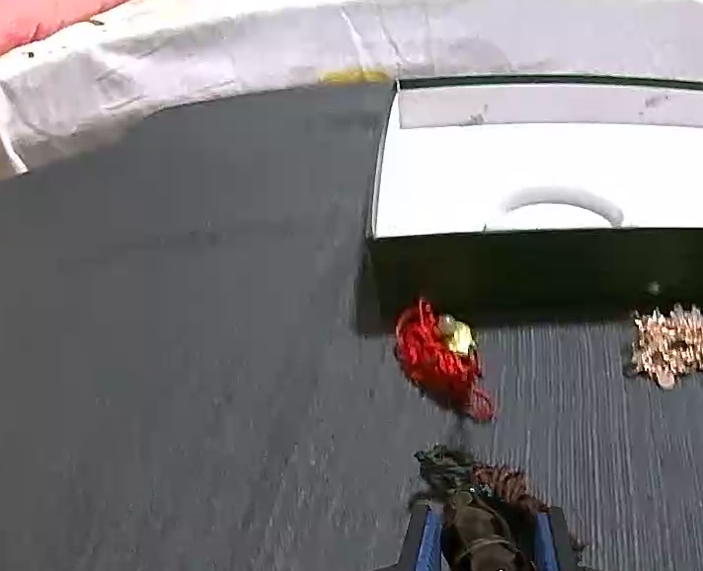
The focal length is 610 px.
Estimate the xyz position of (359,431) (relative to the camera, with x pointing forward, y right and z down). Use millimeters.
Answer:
(188, 2, 45)

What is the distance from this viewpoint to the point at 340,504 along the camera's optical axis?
0.543 feet

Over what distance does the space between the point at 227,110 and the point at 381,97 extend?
0.143 metres

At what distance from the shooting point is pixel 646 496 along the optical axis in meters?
0.148

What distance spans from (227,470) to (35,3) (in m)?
1.331

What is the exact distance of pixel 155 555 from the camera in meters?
0.159

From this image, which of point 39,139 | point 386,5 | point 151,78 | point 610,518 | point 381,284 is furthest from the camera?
point 39,139

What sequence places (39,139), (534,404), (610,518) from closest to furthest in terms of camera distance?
(610,518), (534,404), (39,139)

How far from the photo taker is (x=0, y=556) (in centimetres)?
16.5

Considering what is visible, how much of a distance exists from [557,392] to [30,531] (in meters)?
0.184

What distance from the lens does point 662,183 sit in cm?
29.8

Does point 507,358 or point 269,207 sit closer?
point 507,358

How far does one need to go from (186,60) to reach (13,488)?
22.59 inches

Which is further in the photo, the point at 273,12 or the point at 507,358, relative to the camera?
the point at 273,12

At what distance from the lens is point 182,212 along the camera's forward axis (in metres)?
0.341

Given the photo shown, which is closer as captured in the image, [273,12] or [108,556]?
[108,556]

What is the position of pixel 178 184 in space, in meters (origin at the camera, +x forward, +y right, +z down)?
(0.376, -0.112, -0.065)

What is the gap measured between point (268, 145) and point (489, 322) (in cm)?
24.3

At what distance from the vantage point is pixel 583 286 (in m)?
0.217

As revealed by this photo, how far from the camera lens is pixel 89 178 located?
1.383 feet

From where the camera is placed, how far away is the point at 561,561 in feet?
0.284

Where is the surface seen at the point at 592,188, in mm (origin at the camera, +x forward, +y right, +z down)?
(285, 118, -51)

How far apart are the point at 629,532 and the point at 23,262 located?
1.133 ft
